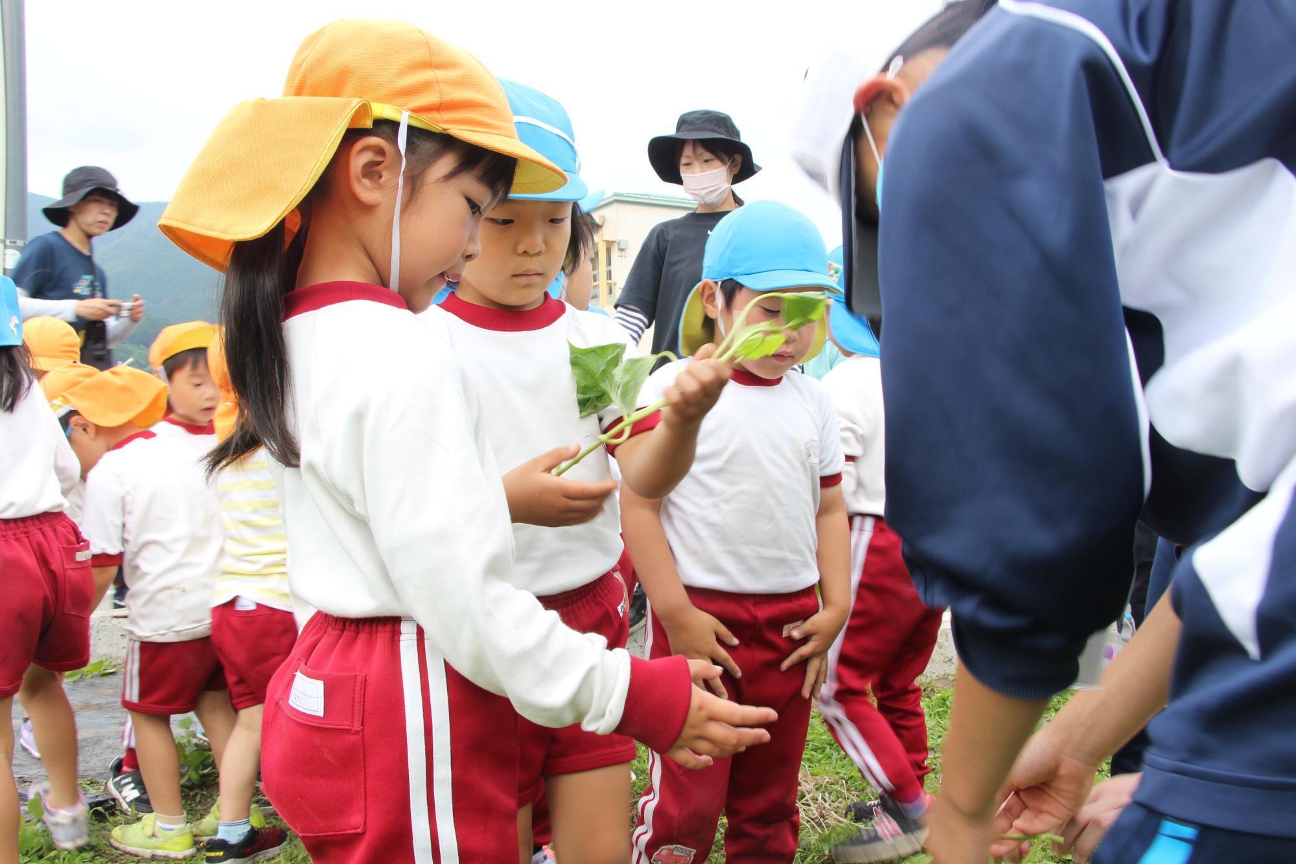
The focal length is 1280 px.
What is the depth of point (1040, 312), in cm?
100.4
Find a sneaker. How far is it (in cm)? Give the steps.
Position in the image: (884, 837)
Endpoints: (833, 859), (919, 820)
Size in pixels = sqrt((919 - 833)**2 + (859 - 820)**2) = 94 px
True size ~ 15.4 cm
Distance from the camera = focal length * true size / size in pixels = 1280 * 15.4 / 94 = 209.7 cm
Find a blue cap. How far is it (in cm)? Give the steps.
Position in the image: (767, 249)
Endpoints: (706, 242), (827, 257)
Size in pixels = sqrt((827 - 706)**2 + (257 - 242)**2) = 122 px
True size ~ 19.5 cm
Distance from the camera = focal length * true size / size in pixels = 1280 * 19.5 / 122 = 204.6 cm
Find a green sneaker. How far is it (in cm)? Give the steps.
Position in the image: (153, 840)
Endpoints: (109, 834), (197, 850)
Size in pixels = sqrt((197 - 109)**2 + (850 - 834)**2) = 89 px
True size ~ 15.9 cm
Distance from the camera = focal length * true size / size in pixels = 1280 * 15.9 / 89 = 228.7 cm
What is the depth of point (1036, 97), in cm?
99.6
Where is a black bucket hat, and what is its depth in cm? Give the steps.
Position in the image: (702, 134)
Endpoints: (648, 150), (741, 139)
Size in pixels = sqrt((741 - 648)**2 + (150 - 139)**2) = 94 px
True size ~ 24.4 cm
Distance from the camera = focal length * true size / size in pixels = 1280 * 24.4 / 94 = 332.3 cm
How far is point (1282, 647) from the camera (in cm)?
94.4
